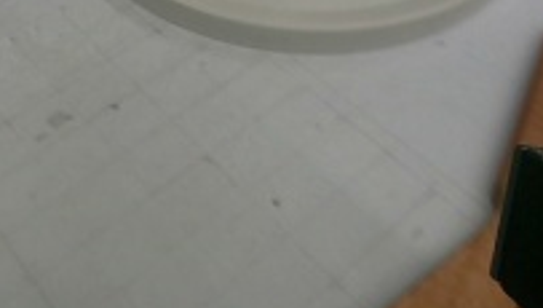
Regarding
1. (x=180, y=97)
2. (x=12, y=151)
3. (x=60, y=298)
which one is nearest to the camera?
(x=60, y=298)

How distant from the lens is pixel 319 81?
0.23m

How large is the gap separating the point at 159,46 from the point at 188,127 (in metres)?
0.04

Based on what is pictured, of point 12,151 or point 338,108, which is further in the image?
point 338,108

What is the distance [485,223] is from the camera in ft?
0.66

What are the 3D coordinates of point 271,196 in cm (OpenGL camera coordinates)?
(-0.1, -1.4, -19.6)

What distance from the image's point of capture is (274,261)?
0.18 metres

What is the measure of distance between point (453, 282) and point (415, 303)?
0.044 feet

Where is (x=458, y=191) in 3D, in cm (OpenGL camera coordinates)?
(5.9, -1.2, -20.5)

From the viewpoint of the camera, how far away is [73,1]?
0.24 meters

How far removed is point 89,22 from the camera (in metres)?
0.23

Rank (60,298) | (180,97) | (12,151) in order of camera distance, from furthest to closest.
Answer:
(180,97) > (12,151) > (60,298)

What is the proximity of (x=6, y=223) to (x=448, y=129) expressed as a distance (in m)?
0.15

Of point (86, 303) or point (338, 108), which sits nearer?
point (86, 303)

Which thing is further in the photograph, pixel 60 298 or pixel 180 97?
pixel 180 97

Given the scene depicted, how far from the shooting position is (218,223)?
18.9cm

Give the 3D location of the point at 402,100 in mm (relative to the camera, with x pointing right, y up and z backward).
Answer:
(46, 20, -223)

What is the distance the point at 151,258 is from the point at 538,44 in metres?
0.17

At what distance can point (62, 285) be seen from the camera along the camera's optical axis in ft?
0.56

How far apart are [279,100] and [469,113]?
0.219ft

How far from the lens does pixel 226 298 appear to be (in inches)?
6.92

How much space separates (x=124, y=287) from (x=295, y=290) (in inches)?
2.03

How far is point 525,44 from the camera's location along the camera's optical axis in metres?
0.24
